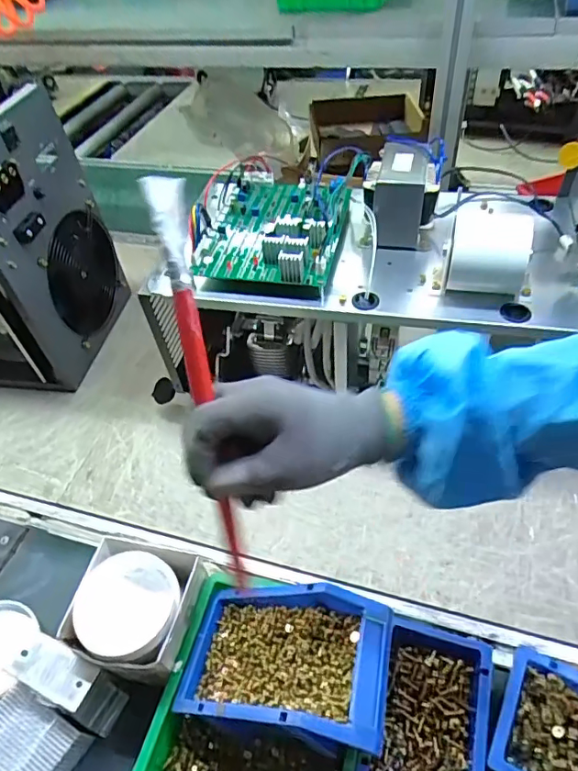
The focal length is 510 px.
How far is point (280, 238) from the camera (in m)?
0.602
